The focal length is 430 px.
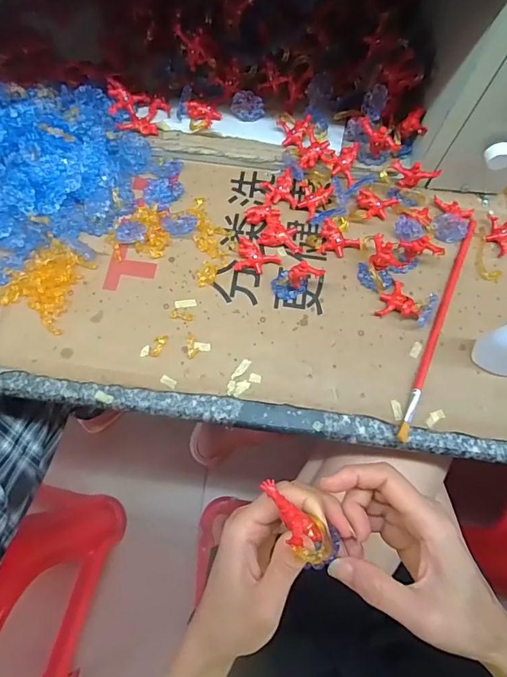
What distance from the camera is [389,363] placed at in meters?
0.427

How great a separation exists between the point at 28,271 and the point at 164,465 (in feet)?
2.454

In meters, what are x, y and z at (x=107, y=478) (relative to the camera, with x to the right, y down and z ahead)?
(-0.363, 0.347, 1.073)

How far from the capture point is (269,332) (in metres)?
0.431

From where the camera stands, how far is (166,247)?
1.500ft

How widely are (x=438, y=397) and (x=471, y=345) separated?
66 mm

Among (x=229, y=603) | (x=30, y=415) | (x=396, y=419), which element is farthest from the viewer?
(x=30, y=415)

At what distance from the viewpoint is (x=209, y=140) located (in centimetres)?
48.9

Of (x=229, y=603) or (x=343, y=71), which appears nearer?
(x=229, y=603)

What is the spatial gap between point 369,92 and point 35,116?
1.220 ft

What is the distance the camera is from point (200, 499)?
3.500 ft

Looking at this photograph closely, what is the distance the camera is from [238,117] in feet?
1.643

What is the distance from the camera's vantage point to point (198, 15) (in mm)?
508

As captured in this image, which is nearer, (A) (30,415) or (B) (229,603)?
(B) (229,603)

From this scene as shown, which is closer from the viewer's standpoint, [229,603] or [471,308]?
[229,603]

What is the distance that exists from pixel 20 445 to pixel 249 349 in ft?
1.065

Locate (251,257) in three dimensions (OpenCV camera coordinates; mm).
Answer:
(-3, -85, 446)

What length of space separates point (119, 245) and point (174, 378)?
161 millimetres

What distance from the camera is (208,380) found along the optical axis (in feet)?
1.354

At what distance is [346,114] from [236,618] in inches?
19.64

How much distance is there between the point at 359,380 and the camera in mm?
419

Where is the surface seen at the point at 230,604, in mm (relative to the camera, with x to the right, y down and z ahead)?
(-15, 166, 277)

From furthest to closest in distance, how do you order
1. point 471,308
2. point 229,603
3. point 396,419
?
point 471,308
point 396,419
point 229,603
